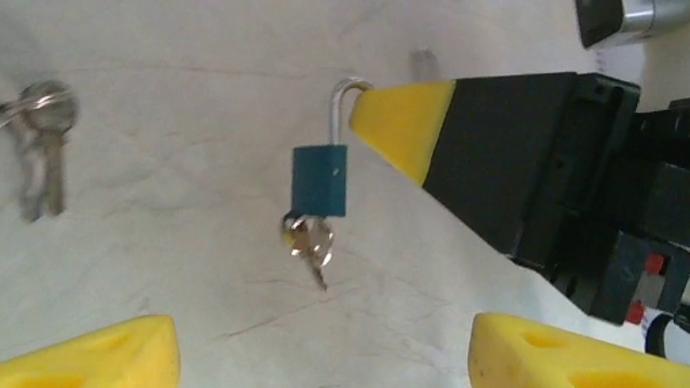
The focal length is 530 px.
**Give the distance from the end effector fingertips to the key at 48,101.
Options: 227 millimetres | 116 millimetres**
116 millimetres

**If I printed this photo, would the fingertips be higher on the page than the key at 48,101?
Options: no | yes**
no

